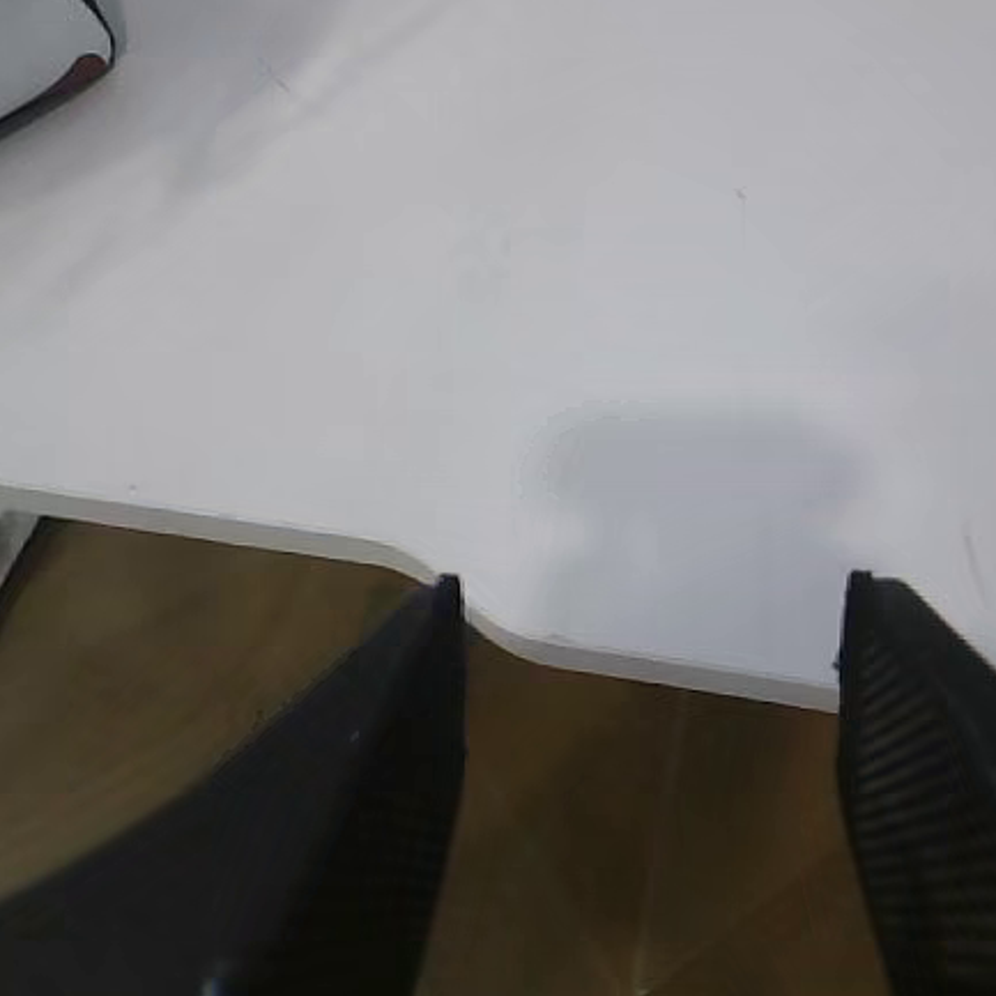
Input: You're trying to reach the bag seen at (x=12, y=26). Move left or right? Answer in a sentence.
Output: Relative to the gripper, the bag seen at (x=12, y=26) is on the left.
Input: Tell me the along-axis distance from the gripper's tips to the bag seen at (x=12, y=26). (Unit: millimeters) Answer in a sentence.
Output: Counting only the direction the gripper points, the bag seen at (x=12, y=26) is ahead of the jaw tips by 372 mm.
